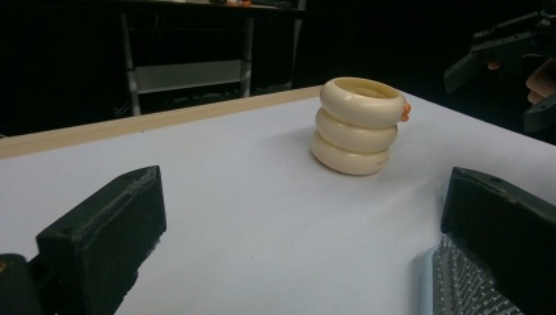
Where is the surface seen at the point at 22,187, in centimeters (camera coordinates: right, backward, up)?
(-24.0, -26.6, -2.8)

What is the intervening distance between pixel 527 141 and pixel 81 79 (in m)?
1.50

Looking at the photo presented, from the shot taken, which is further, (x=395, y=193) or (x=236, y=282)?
(x=395, y=193)

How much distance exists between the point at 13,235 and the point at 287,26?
2.46m

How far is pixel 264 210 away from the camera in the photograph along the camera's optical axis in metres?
0.28

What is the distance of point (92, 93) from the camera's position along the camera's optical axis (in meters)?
1.25

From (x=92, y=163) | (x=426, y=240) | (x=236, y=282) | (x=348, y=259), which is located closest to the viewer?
(x=236, y=282)

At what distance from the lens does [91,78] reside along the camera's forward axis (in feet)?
4.00

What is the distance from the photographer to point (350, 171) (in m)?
0.34

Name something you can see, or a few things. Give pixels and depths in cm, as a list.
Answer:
- container (357, 124): 31.4 cm

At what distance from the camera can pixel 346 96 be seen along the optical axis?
31.1 cm

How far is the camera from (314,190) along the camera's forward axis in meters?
0.32

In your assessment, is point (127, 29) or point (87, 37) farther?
point (127, 29)

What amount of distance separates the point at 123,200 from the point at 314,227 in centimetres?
22.1

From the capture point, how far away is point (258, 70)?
7.934ft

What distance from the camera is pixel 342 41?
1.60 metres

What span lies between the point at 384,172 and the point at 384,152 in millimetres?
36

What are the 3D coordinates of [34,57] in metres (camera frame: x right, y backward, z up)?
(-0.940, -1.095, 0.388)
